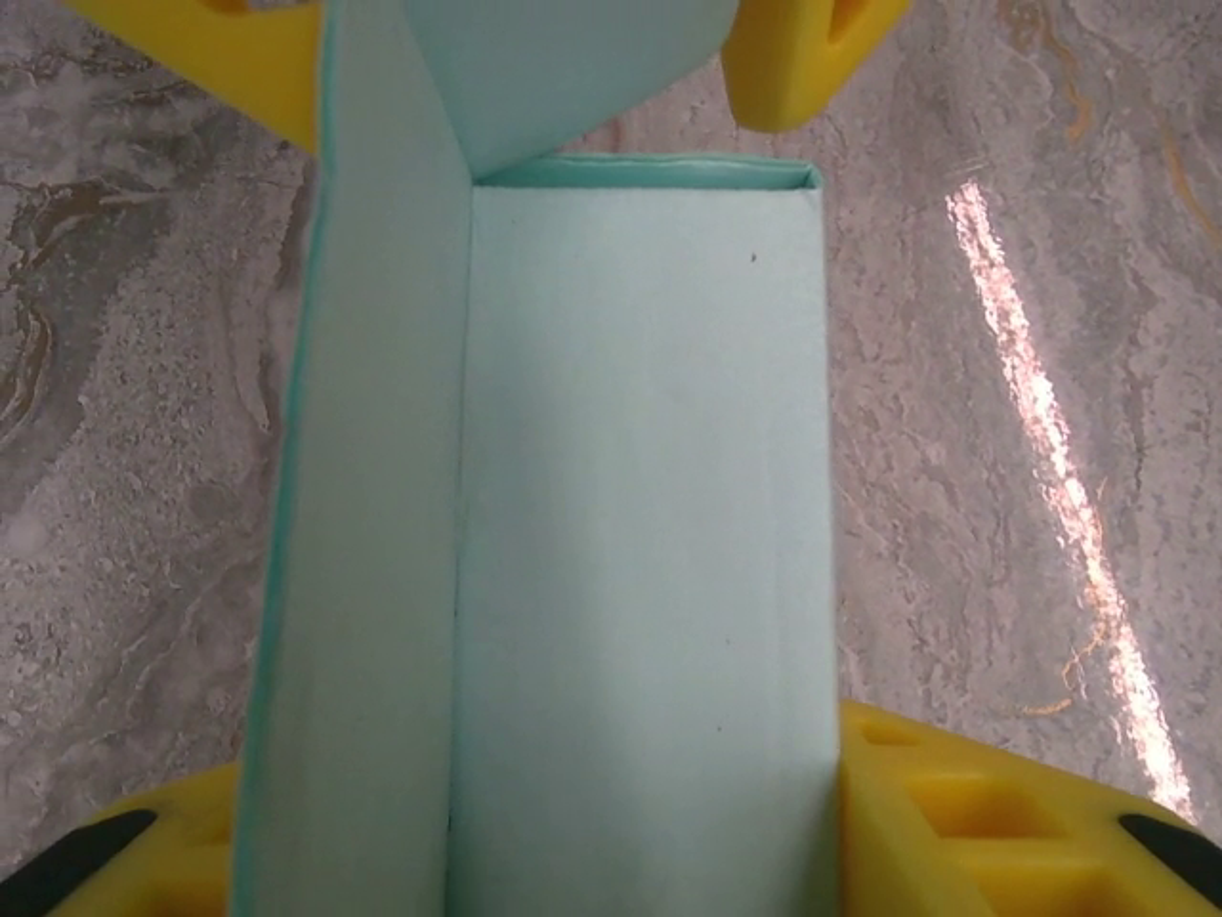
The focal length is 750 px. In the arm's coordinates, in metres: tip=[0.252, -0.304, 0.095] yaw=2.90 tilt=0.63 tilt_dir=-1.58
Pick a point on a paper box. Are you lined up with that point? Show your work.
Paper box: pixel (640, 535)
Where the gripper would land if lowered vertically: (630, 741)
Error right in the image: about 0.004 m
Error up in the image: about 0.024 m
Image right, in the arm's axes = (cos(yaw), sin(yaw)) = (cos(2.90), sin(2.90)) = (-0.971, 0.239)
Image up, in the arm's axes = (-sin(yaw), cos(yaw)) = (-0.239, -0.971)
Move = error right * image right + error up * image up = 0.004 * (-0.971, 0.239) + 0.024 * (-0.239, -0.971) = (-0.010, -0.022) m
New position = tip + move = (0.252, -0.304) + (-0.010, -0.022) = (0.242, -0.326) m
Length of the move = sqrt((-0.010)^2 + (-0.022)^2) = 0.024 m
Lined up (within 0.02 m)? 0.024 >= 0.02, so no
